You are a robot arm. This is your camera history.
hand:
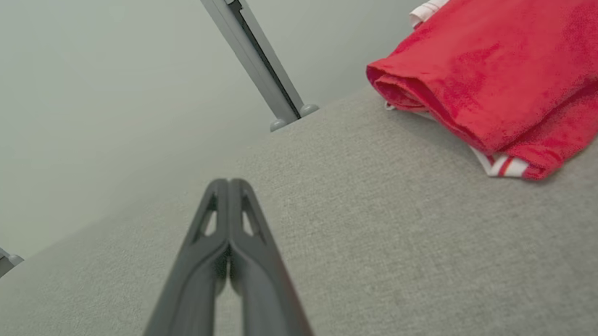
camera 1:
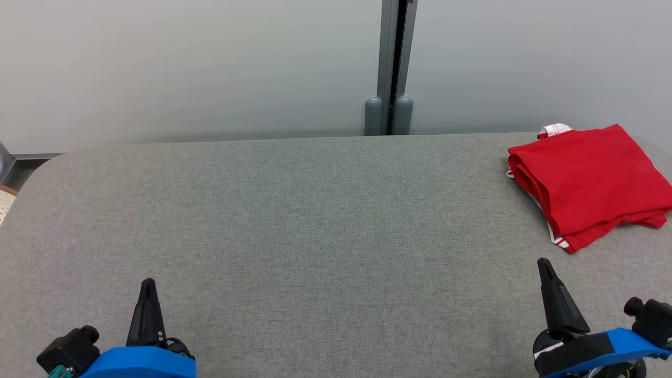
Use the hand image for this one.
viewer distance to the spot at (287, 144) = 407 mm.
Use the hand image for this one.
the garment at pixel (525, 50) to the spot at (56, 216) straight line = 1084 mm.
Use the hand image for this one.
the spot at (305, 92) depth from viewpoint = 736 mm.
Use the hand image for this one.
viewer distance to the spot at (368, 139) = 335 mm.
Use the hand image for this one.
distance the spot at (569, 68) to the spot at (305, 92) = 535 mm.
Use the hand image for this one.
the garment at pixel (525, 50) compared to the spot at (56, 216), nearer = The garment at pixel (525, 50).
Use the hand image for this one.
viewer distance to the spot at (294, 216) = 295 mm.
